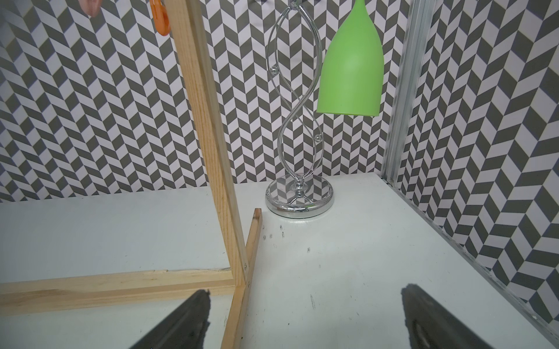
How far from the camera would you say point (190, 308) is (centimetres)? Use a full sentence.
The depth of point (190, 308) is 7.9 cm.
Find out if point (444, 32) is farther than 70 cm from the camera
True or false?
false
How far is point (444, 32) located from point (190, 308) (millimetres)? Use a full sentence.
Point (190, 308) lies at a distance from point (444, 32) of about 512 mm.
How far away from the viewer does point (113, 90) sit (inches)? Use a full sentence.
From the lens, point (113, 90) is about 15.4 in away.
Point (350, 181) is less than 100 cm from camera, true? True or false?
true
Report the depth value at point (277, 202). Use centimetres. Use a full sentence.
The camera is separated from point (277, 202) by 36.3 cm.
